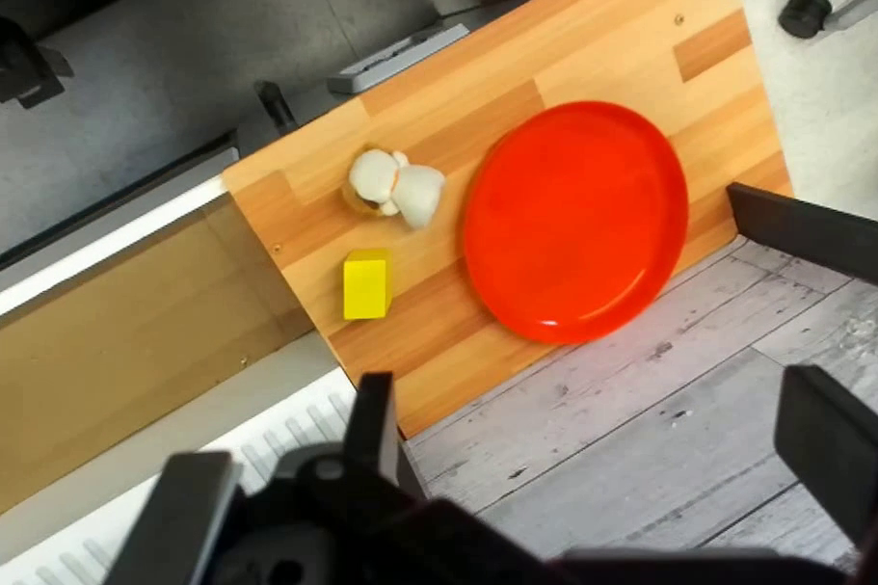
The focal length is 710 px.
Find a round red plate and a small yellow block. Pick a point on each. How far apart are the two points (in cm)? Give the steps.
Round red plate: at (579, 194), depth ≈ 52.2 cm
Small yellow block: at (365, 269), depth ≈ 45.8 cm
Difference across the image ≈ 16.0 cm
Depth difference = 52.2 − 45.8 = 6.4 cm
Total distance = √(difference across the image² + depth difference²) = √(16.0² + 6.4²) = 17.2 cm
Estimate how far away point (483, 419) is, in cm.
52.9
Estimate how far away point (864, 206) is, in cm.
125.0
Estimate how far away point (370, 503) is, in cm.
10.4
